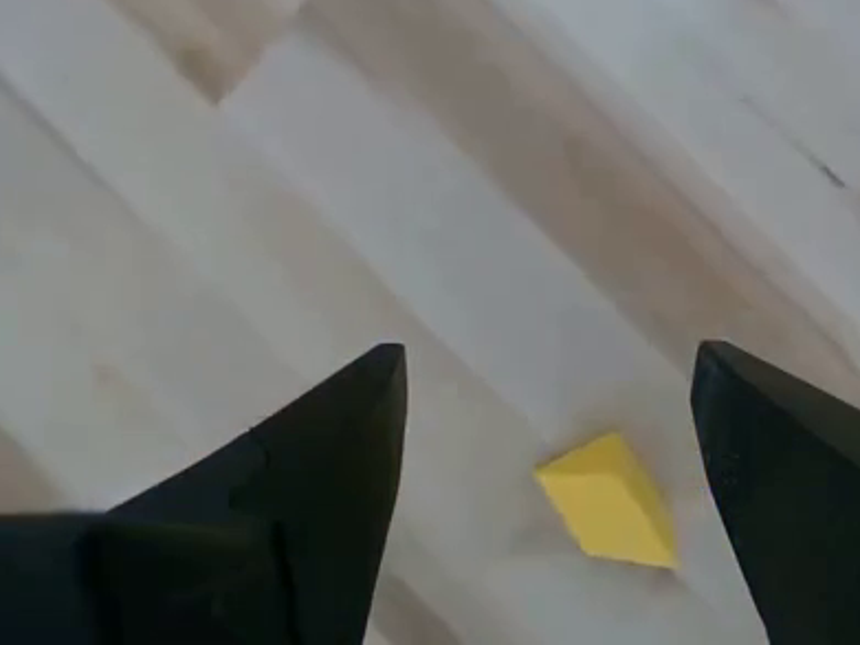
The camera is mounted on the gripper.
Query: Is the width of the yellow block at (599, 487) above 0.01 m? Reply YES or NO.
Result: YES.
